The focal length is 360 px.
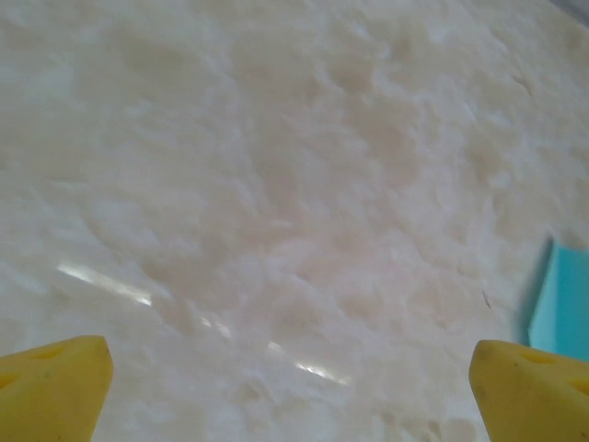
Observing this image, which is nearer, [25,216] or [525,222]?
[25,216]

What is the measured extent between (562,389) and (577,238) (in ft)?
1.07

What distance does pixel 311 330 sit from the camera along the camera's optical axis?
0.782ft

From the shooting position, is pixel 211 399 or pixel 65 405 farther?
pixel 211 399

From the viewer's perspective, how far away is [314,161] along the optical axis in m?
0.26

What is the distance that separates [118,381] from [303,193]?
16.2 centimetres

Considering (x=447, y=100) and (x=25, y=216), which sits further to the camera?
(x=447, y=100)

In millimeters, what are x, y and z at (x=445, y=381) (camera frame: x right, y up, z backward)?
(113, -113, -258)

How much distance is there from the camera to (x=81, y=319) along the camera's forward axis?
0.20 m

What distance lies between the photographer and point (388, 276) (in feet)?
0.85

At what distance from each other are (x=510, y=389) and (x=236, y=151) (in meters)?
0.21

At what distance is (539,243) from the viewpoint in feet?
1.00

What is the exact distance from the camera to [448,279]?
27.4 centimetres

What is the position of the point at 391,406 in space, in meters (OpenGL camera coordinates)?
(0.070, -0.124, -0.244)

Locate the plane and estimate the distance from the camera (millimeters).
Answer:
(563, 308), 298 millimeters

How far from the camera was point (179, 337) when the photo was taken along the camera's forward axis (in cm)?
21.6

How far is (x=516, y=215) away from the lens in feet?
1.00

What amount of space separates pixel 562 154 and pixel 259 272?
0.31 metres
